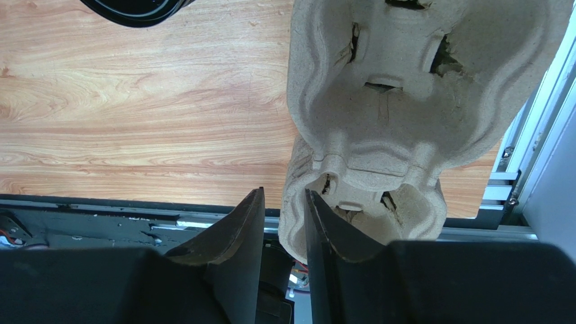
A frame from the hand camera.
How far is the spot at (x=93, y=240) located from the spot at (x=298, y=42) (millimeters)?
585 millimeters
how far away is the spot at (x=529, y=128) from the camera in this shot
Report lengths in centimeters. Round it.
27 centimeters
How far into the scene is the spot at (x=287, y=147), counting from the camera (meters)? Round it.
0.31 meters
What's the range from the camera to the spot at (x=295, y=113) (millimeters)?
147 millimeters
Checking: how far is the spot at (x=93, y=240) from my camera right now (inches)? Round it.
21 inches
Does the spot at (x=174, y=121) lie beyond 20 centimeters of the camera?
Yes
